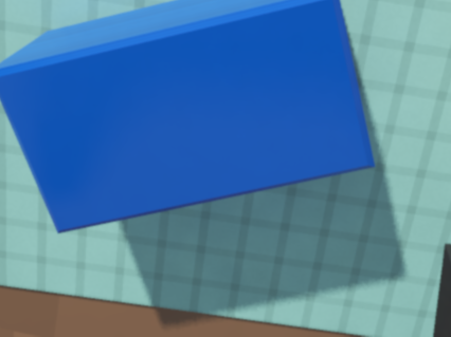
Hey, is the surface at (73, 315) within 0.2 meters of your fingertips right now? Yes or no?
Yes
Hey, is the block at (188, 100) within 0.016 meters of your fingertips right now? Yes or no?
No
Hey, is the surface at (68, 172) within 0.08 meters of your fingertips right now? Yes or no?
Yes
